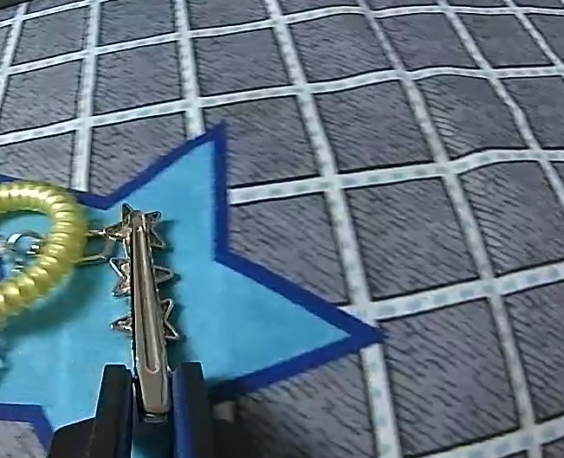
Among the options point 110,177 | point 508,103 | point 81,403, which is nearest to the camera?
point 81,403

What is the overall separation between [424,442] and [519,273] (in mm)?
58

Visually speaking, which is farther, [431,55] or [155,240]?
[431,55]

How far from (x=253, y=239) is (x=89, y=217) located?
5.1cm

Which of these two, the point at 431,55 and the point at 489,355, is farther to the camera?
the point at 431,55

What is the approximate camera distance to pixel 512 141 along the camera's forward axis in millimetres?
176

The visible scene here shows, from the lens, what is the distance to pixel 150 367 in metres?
0.123

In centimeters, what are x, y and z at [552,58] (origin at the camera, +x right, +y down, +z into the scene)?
(12.2, -7.3, 20.4)

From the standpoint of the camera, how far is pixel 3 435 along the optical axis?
0.118 meters

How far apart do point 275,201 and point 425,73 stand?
0.276ft

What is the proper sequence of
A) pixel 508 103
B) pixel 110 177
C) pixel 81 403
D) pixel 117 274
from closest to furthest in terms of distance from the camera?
pixel 81 403
pixel 117 274
pixel 110 177
pixel 508 103

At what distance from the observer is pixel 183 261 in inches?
5.83

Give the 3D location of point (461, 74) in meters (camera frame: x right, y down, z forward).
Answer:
(0.073, -0.059, 0.195)

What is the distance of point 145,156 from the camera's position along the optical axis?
17.0 cm

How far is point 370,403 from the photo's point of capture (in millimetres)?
127

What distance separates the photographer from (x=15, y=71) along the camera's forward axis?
0.199 m

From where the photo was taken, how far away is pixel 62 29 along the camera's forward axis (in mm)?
214

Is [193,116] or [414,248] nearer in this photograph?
[414,248]

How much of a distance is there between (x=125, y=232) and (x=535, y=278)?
12.3 cm

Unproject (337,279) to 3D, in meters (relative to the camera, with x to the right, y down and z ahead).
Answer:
(0.015, 0.014, 0.146)

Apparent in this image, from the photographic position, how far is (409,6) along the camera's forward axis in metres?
0.220

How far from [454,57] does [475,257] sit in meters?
0.092

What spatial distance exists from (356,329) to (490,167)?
0.247 ft
